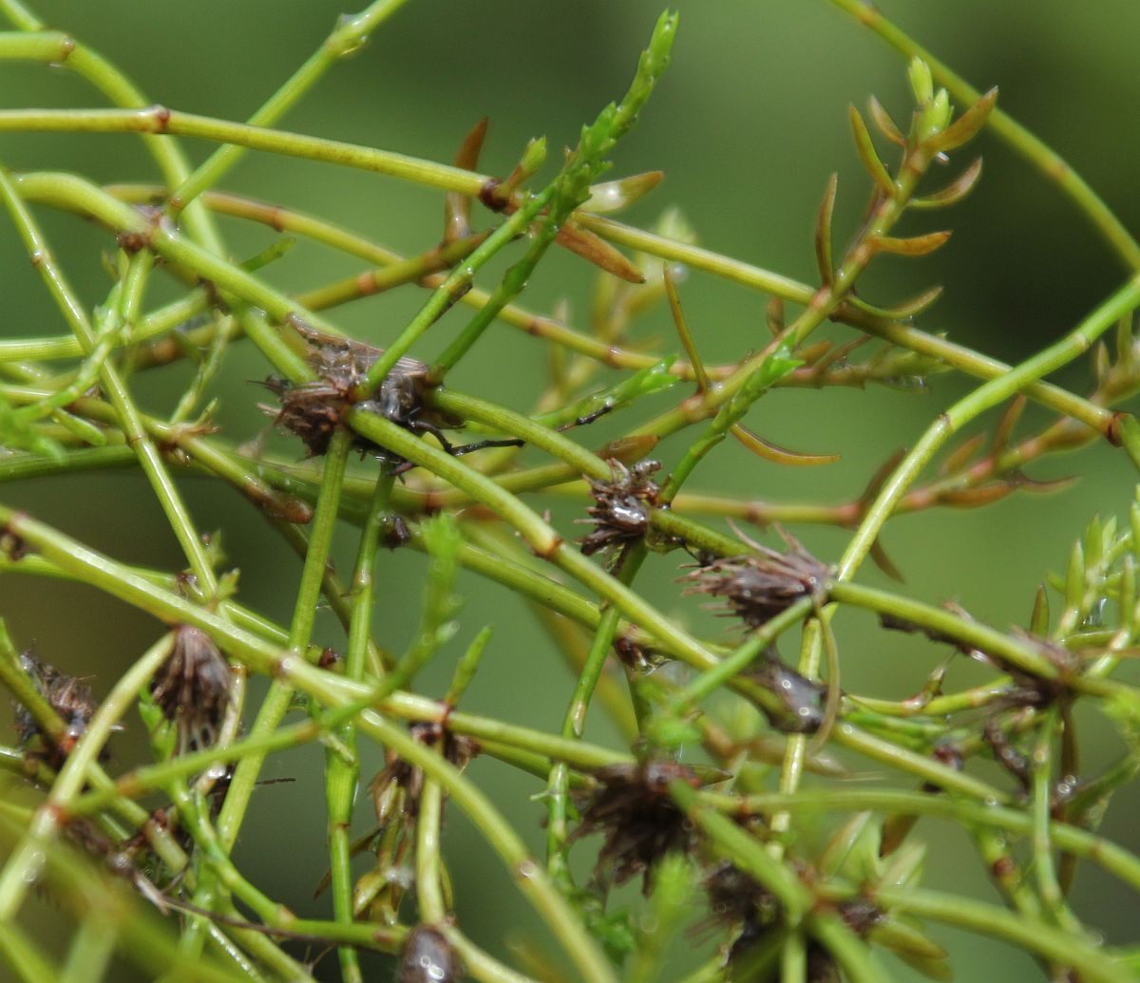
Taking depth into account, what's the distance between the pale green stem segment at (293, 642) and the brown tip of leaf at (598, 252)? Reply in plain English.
From the pale green stem segment at (293, 642) to the brown tip of leaf at (598, 252) it is 31 mm.
